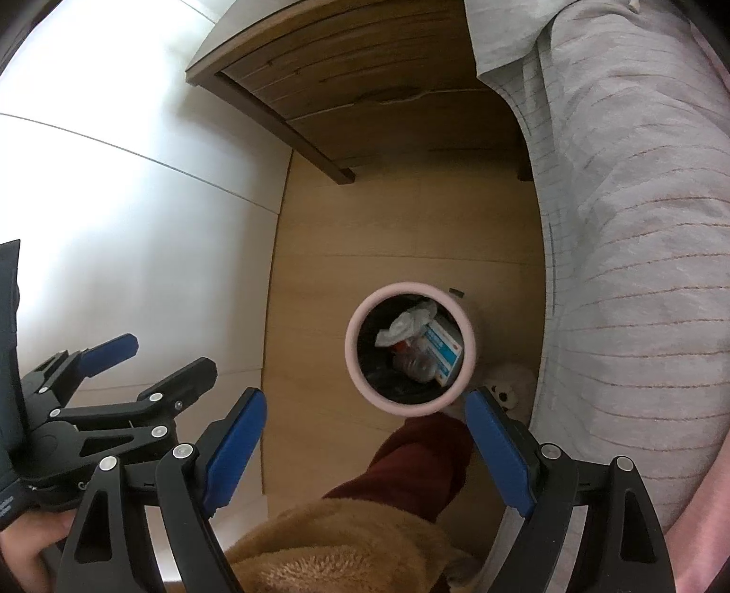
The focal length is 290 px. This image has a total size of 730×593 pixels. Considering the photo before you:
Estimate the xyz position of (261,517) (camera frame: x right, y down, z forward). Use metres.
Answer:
(-0.338, 0.715, 0.699)

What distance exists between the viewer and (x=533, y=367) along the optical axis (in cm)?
48.4

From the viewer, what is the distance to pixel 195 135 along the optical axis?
1.560ft

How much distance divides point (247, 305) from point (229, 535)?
2.273 feet

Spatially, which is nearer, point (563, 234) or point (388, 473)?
point (563, 234)

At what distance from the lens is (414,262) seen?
23.82 inches

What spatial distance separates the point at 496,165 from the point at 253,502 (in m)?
1.119

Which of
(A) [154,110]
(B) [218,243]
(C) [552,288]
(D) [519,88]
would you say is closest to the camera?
(D) [519,88]

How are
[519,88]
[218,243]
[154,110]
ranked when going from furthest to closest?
[218,243] → [154,110] → [519,88]

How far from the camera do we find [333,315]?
673 millimetres

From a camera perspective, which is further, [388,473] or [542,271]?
[542,271]

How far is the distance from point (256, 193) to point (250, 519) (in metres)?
0.956

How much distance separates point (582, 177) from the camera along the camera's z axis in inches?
6.03

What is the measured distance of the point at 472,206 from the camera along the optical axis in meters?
0.563

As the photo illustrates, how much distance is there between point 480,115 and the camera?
361 mm

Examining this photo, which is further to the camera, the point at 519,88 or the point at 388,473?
the point at 388,473

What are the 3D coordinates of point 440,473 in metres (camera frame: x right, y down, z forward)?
(0.104, 0.241, 0.335)

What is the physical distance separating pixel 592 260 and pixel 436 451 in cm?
34.5

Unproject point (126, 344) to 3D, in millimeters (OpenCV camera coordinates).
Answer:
(-180, 33, 163)

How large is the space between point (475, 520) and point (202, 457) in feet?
2.300

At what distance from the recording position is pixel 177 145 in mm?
441

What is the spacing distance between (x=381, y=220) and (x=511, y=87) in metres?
0.434

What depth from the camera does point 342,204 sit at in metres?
0.690
